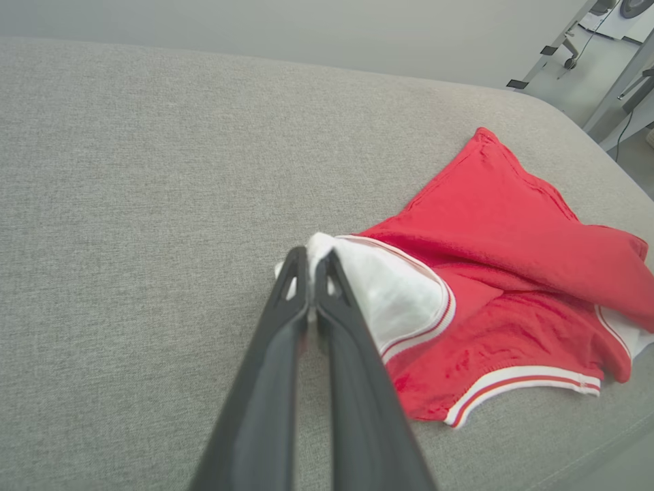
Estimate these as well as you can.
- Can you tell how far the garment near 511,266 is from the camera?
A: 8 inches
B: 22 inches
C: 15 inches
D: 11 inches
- D: 11 inches
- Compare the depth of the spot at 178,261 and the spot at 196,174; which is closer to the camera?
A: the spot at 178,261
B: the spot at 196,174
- A: the spot at 178,261
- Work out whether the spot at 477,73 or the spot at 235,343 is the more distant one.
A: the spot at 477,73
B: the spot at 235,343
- A: the spot at 477,73
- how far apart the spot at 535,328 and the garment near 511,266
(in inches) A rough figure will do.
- 2 inches
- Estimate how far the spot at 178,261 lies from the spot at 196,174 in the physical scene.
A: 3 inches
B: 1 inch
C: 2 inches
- A: 3 inches
